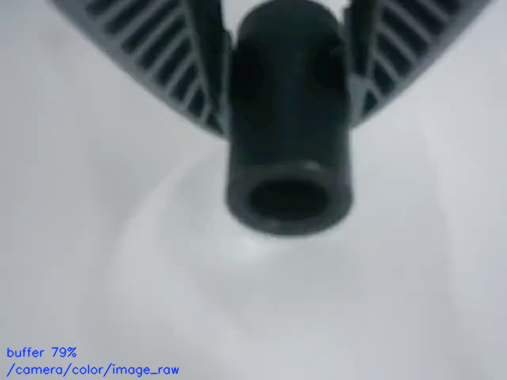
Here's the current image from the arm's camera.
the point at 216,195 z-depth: 16.1 cm
